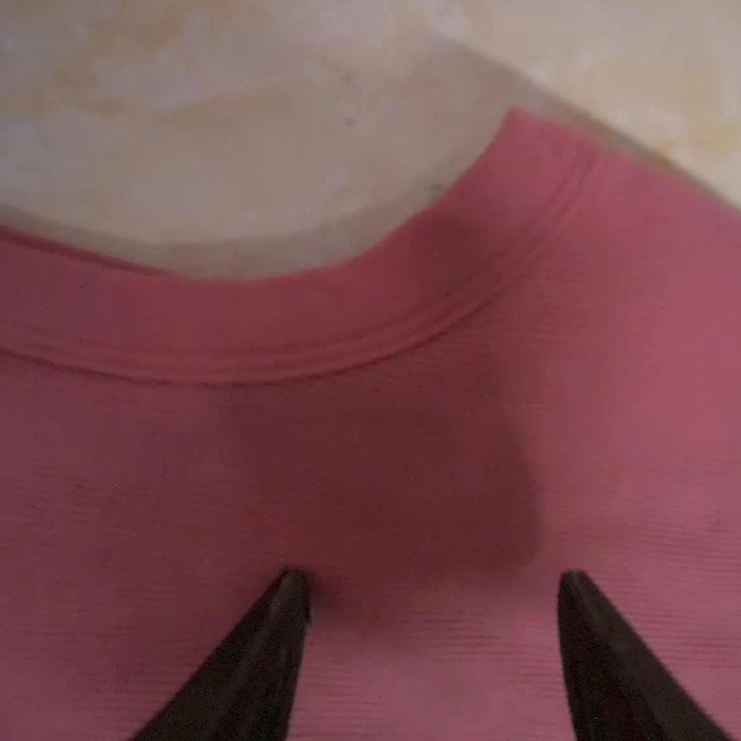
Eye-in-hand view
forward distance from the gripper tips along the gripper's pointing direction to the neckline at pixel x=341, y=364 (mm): 25
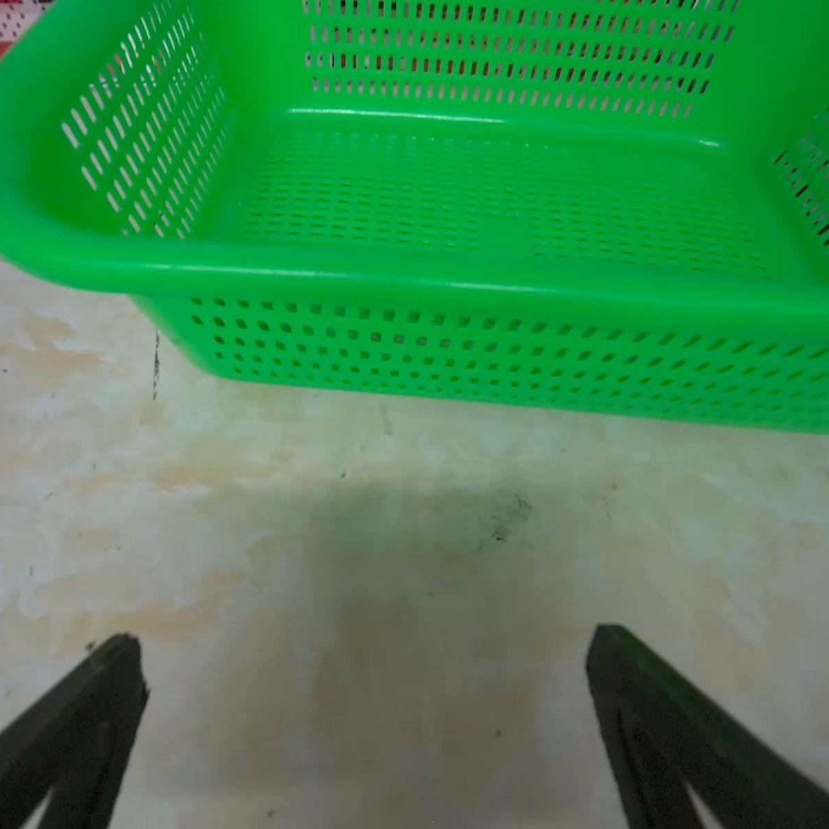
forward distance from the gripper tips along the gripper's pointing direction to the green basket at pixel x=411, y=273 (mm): 43
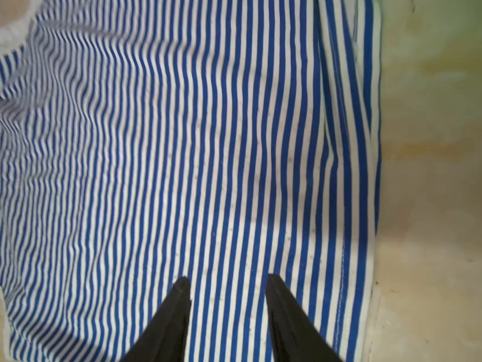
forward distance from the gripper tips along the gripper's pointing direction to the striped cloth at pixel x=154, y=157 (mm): 119
